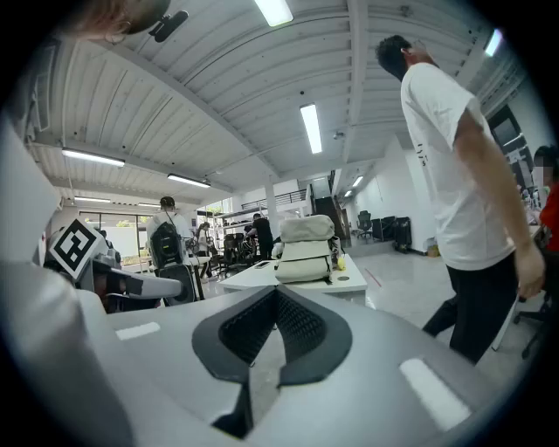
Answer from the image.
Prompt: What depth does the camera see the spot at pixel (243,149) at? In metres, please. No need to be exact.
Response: 2.38 m

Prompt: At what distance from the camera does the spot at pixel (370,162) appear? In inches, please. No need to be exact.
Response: 131 in

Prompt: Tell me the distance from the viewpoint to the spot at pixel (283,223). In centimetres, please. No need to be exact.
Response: 71 cm

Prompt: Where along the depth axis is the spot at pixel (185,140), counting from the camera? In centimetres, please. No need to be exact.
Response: 185 cm

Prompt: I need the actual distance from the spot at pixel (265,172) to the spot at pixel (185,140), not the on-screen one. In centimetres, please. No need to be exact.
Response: 226 cm

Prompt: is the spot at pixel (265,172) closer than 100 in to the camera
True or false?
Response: false

